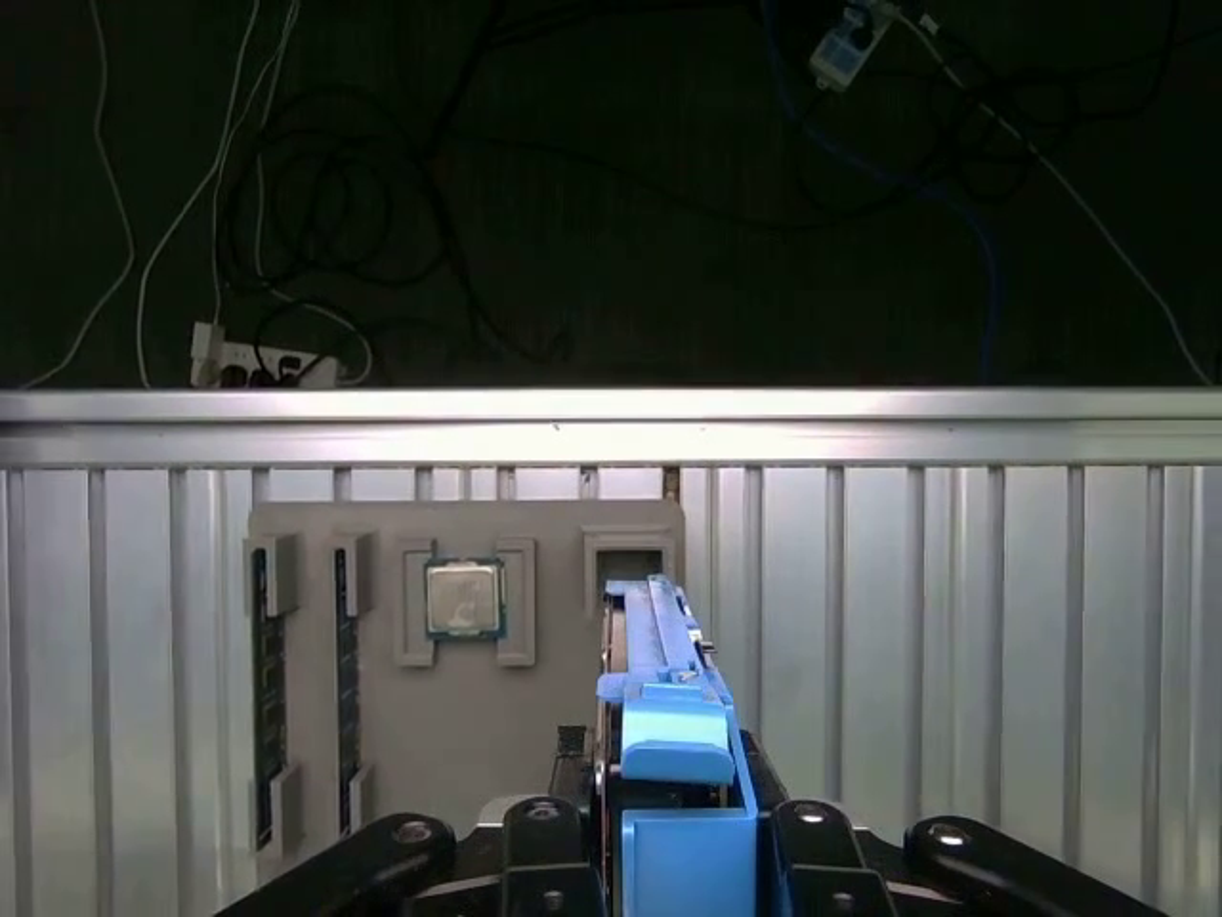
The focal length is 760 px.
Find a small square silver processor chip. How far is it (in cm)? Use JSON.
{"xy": [461, 587], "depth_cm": 34.5}
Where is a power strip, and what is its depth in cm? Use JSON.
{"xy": [222, 363], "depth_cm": 117.3}
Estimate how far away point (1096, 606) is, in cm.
37.2
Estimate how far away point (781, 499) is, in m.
0.368
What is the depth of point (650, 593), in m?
0.224
